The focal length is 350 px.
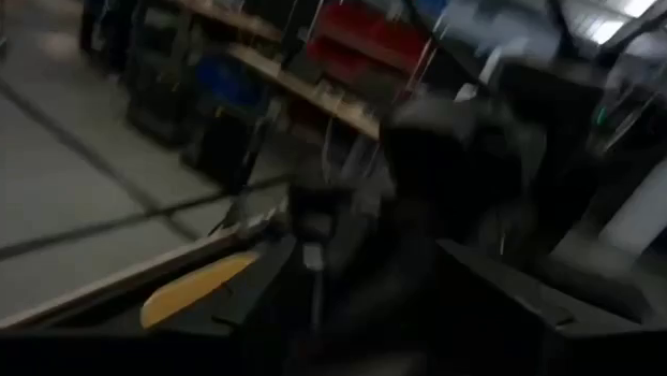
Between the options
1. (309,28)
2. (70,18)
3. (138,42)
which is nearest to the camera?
(138,42)

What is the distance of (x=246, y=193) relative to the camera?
245.9 centimetres

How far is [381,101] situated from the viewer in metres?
3.04

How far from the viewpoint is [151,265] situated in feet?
1.35

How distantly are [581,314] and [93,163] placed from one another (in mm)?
2520

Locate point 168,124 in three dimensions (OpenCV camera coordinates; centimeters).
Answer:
(-122.6, -47.4, 258.5)

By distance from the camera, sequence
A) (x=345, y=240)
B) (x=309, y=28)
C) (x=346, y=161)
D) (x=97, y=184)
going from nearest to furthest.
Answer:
(x=345, y=240) < (x=97, y=184) < (x=346, y=161) < (x=309, y=28)

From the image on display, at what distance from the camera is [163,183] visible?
2209 mm

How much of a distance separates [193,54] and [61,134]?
139.0cm

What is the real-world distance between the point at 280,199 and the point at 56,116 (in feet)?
5.38

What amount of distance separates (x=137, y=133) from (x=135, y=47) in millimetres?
1083

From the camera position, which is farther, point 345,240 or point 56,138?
point 56,138

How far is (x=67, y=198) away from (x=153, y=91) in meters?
1.13

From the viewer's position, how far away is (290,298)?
0.298 ft

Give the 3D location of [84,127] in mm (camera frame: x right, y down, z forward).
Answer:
(-1742, -423, 2414)

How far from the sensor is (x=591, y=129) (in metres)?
0.18

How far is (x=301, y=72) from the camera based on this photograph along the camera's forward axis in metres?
2.88

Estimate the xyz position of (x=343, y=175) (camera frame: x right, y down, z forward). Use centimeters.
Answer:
(8.5, -10.2, 291.7)

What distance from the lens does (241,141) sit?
2.32 meters

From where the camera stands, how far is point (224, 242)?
0.51 metres

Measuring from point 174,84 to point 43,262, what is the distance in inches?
59.47

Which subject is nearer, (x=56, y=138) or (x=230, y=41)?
(x=56, y=138)

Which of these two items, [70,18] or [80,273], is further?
[70,18]
